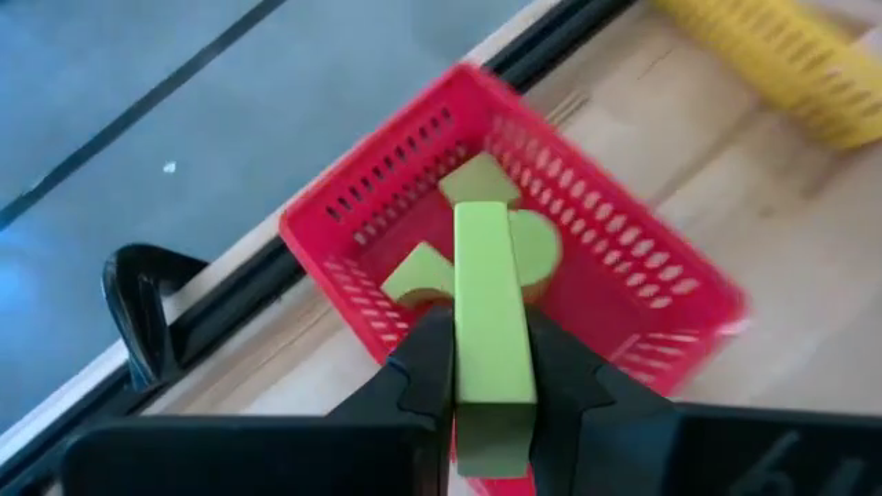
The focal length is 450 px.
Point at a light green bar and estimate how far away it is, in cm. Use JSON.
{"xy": [491, 310], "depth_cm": 9.4}
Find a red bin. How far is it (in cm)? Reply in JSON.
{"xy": [400, 207], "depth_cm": 23.4}
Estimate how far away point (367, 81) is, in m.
1.225
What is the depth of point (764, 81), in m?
0.215
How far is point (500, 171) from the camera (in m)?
0.223
